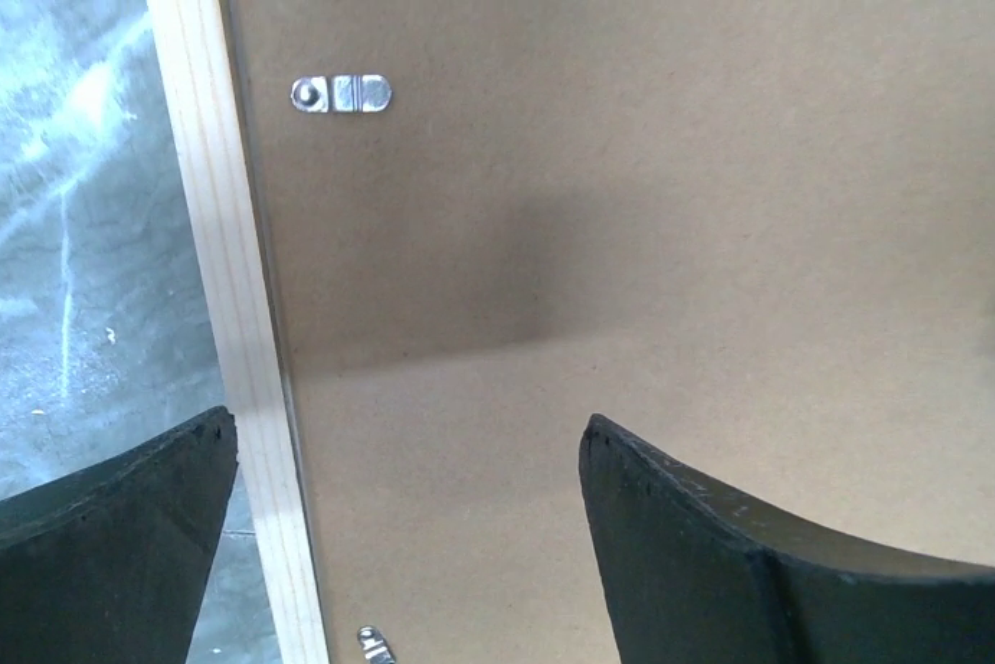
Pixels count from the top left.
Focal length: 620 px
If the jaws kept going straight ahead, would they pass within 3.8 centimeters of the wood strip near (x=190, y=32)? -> No
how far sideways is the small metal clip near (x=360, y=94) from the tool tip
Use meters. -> left by 0.013
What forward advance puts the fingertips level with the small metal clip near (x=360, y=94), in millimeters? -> 70
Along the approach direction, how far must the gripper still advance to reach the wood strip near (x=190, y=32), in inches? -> 2.6
